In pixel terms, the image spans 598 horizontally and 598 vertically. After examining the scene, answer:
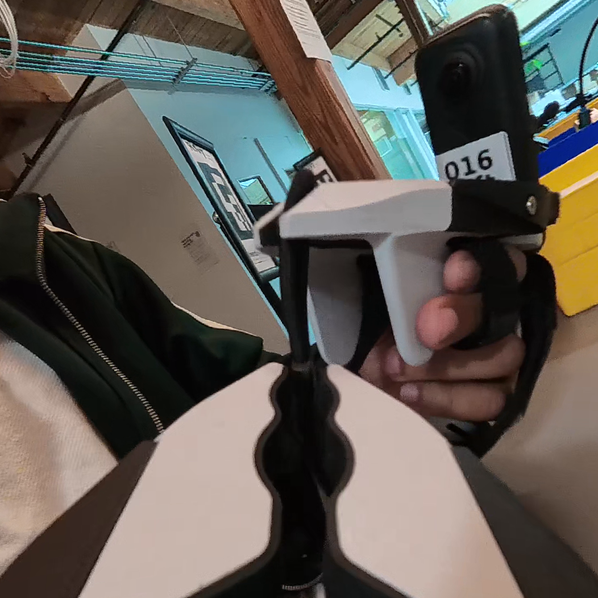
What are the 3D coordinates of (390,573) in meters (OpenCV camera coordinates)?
(0.014, 0.042, 0.062)

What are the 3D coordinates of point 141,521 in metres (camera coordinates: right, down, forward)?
(-0.027, 0.038, 0.072)

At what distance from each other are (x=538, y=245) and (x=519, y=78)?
7.4 centimetres

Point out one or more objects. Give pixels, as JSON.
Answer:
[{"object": "cord", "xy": [295, 298]}]

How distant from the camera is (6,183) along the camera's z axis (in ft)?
15.769

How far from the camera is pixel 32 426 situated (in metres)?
0.294

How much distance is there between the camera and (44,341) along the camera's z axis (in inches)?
12.93

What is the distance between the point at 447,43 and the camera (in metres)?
0.235

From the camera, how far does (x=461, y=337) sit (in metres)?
0.163

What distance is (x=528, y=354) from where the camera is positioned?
0.622 ft

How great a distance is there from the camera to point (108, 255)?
1.412 feet

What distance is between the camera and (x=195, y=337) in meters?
0.426

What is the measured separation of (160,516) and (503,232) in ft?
0.489
